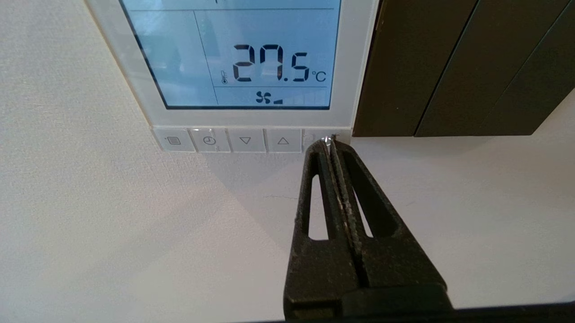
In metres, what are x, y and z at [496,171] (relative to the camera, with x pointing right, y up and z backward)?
(0.127, -0.005, -0.176)

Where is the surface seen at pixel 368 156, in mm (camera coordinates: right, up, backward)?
(45, 4, -164)

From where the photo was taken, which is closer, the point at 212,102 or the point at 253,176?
the point at 212,102

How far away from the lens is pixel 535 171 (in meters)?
0.176

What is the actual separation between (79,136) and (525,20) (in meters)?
0.208

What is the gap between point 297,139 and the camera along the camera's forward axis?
126mm

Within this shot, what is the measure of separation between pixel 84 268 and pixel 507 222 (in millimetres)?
393

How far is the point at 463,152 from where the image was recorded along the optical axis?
16.3 centimetres

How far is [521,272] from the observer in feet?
0.985

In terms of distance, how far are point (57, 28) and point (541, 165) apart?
0.257 meters

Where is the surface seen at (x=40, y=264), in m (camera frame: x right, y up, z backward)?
(-0.250, -0.102, -0.288)

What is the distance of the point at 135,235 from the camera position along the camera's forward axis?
24.8 cm

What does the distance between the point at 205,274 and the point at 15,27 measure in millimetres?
259

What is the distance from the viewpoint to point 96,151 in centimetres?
16.9

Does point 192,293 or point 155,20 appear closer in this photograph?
point 155,20

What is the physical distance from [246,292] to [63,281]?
204 mm

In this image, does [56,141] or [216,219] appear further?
[216,219]

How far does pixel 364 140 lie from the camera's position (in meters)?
0.155

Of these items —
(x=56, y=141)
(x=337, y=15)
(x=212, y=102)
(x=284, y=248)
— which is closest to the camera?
(x=337, y=15)

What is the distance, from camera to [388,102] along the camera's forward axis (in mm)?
117

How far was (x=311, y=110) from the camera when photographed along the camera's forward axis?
11.4 cm

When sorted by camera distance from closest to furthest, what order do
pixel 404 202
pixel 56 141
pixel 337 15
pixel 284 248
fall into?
1. pixel 337 15
2. pixel 56 141
3. pixel 404 202
4. pixel 284 248

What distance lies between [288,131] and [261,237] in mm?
148
